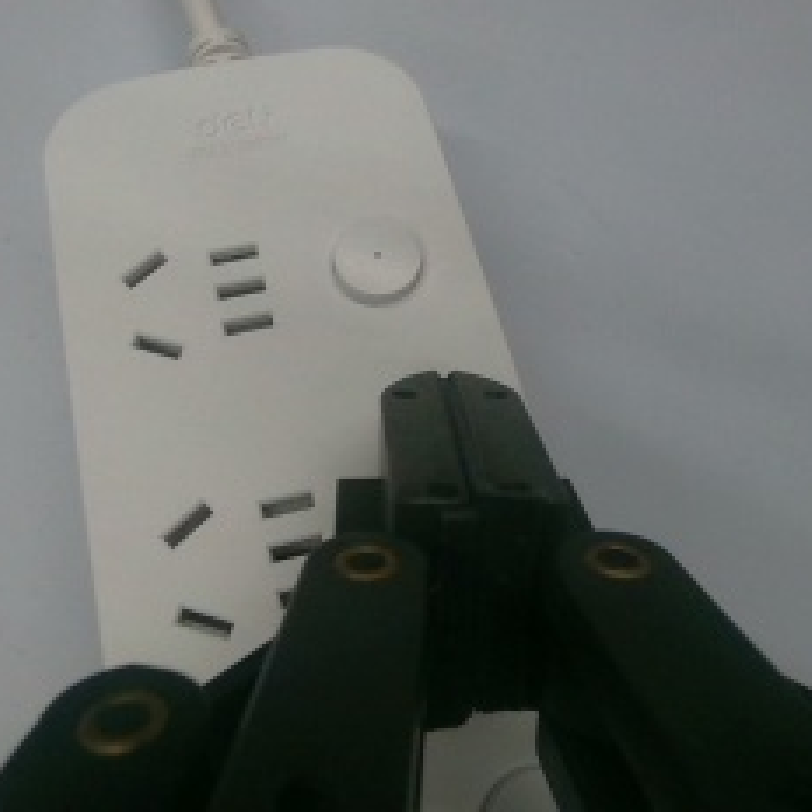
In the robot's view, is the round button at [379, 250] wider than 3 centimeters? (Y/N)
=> N
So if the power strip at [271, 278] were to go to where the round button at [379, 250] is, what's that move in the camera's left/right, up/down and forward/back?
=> right by 1.7 centimeters / up by 0.5 centimeters / forward by 0.2 centimeters
